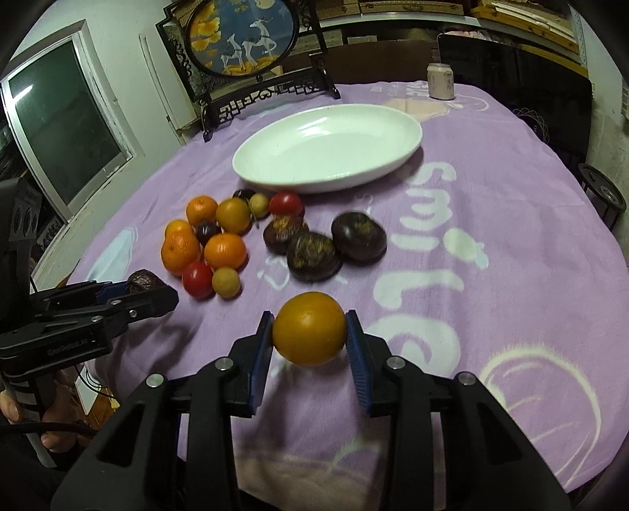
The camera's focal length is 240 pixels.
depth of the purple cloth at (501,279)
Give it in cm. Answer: The range from the camera to the purple cloth at (501,279) is 13.6cm.
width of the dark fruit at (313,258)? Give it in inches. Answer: From the image, the width of the dark fruit at (313,258) is estimated at 1.5in.
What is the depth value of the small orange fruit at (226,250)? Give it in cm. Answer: Measured from the camera, the small orange fruit at (226,250) is 19.8cm away.
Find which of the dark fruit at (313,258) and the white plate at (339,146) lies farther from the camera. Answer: Comparing the white plate at (339,146) and the dark fruit at (313,258), the more distant object is the white plate.
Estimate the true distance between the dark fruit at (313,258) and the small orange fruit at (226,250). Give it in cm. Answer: A straight line from the dark fruit at (313,258) to the small orange fruit at (226,250) would be 7.8cm long.
